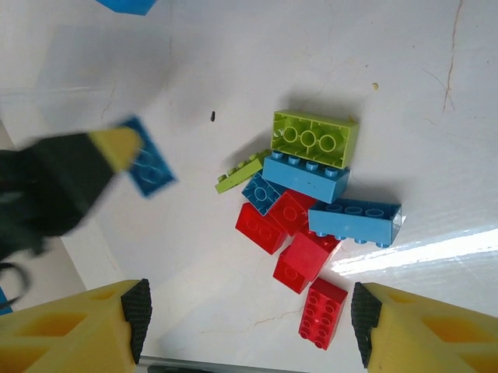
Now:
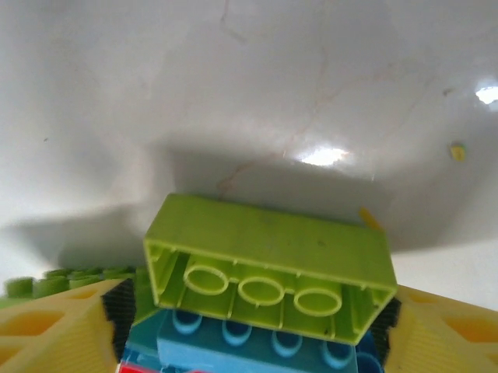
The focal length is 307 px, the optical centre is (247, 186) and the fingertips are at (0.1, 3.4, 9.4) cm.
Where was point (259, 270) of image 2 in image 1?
[305, 125]
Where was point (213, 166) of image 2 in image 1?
[298, 100]
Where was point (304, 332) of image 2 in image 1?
[321, 162]
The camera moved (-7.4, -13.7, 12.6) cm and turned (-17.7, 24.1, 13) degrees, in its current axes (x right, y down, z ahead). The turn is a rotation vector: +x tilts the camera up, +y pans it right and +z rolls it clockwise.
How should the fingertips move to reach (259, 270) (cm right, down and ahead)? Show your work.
Same point in image 1: (305, 125)
Lens distortion: small
Corrected for the turn = (305, 125) rotated by (17.7, -24.1, -13) degrees = (143, 15)
Shift in y = 15 - 270 = -255 px
Pixels from centre = 15 - 186 = -171 px
Depth = (focal length * move down - pixels from centre * move ahead) / shift = (307 * (-13.7) - (-171) * 12.6) / (-255) = (-4205.9 - (-2154.6)) / (-255) = -2051.3 / (-255) = 8.0 cm
Right of the camera = (x - centre x) * depth / focal length = (259 - 247) * 8.0 / 307 = 0.3 cm
Down from the camera = (y - centre y) * depth / focal length = (270 - 186) * 8.0 / 307 = 2.2 cm
From the fingertips = (right, down, depth) - fingertips = (0.3, 2.2, 8.0) - (0.1, 3.4, 9.4) = (0.2, -1.2, -1.4) cm
Is that point where the fingertips would close? maybe
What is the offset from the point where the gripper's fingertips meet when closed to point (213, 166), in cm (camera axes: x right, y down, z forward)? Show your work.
Same point in image 1: (298, 100)
Lens distortion: small
Corrected for the turn = (298, 100) rotated by (17.7, -24.1, -13) degrees = (126, -18)
Shift in y = -18 - 166 = -184 px
Pixels from centre = -18 - 186 = -204 px
Depth = (focal length * move down - pixels from centre * move ahead) / shift = (307 * (-13.7) - (-204) * 12.6) / (-184) = (-4205.9 - (-2570.4)) / (-184) = -1635.5 / (-184) = 8.9 cm
Right of the camera = (x - centre x) * depth / focal length = (213 - 247) * 8.9 / 307 = -1.0 cm
Down from the camera = (y - centre y) * depth / focal length = (166 - 186) * 8.9 / 307 = -0.6 cm
From the fingertips = (right, down, depth) - fingertips = (-1.0, -0.6, 8.9) - (0.1, 3.4, 9.4) = (-1.1, -4.0, -0.5) cm
Is that point where the fingertips would close? no
